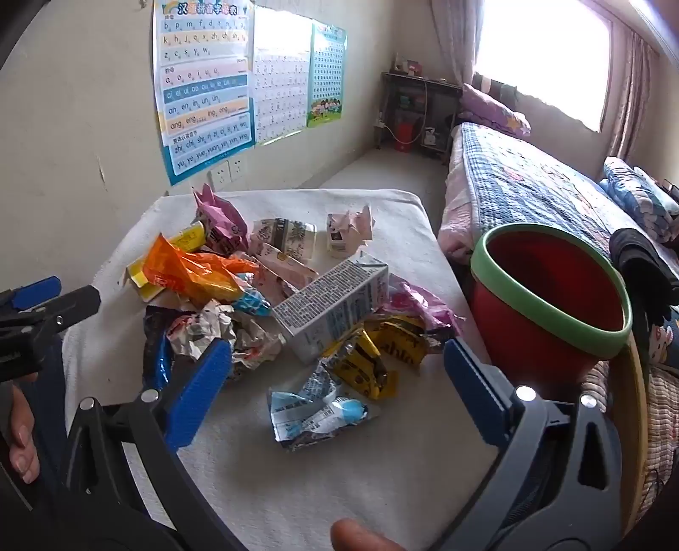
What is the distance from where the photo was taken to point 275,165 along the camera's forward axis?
1069 millimetres

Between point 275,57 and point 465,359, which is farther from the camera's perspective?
point 275,57

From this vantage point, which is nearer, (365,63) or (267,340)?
(267,340)

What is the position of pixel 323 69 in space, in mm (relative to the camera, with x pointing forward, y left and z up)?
(1058, 71, 1005)

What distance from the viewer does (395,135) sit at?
2.10 m

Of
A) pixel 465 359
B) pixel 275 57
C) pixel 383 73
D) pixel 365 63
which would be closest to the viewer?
pixel 465 359

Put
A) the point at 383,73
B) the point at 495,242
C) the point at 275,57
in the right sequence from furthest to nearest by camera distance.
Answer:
the point at 383,73
the point at 275,57
the point at 495,242

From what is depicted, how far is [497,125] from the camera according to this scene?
4.919 ft

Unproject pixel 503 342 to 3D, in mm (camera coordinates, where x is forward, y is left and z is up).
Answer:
(222, -171, -79)

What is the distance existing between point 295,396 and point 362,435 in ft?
0.22

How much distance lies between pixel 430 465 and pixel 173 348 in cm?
23.1

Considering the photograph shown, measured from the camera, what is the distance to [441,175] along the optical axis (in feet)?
6.01

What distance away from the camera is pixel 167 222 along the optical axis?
1.277 feet

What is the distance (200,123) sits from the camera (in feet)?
2.06

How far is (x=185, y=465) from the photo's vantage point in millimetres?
141

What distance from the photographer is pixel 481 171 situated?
56.9 cm

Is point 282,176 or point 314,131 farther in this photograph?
point 314,131

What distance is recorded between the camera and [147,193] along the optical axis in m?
0.56

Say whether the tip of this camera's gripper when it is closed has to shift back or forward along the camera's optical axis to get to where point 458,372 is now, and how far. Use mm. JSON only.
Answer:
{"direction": "back", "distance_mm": 45}

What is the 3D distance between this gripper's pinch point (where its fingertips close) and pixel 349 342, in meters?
0.10

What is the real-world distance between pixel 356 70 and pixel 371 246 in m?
1.60

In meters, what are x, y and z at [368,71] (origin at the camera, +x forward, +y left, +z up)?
(1.509, -0.223, 1.416)

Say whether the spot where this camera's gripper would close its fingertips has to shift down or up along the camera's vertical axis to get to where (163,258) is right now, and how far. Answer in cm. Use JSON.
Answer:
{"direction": "up", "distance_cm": 4.3}

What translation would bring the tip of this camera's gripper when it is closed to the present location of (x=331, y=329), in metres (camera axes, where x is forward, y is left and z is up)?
(0.094, 0.007, -0.019)

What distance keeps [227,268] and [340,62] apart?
1.49 meters

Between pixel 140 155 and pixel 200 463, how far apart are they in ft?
2.28

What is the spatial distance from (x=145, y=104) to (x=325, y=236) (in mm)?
599
